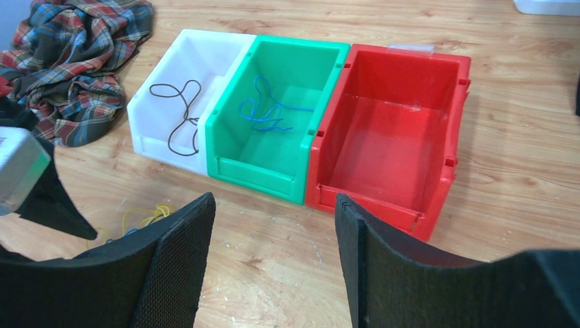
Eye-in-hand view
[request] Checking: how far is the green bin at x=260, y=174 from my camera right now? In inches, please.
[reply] 12.3 inches.
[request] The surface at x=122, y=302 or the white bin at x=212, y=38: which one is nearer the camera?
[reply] The surface at x=122, y=302.
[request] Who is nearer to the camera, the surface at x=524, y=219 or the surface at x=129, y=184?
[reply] The surface at x=524, y=219.
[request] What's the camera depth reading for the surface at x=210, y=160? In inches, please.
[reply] 13.1 inches.
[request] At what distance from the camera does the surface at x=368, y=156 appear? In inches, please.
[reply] 13.5 inches.
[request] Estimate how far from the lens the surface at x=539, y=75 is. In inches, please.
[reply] 13.6 inches.
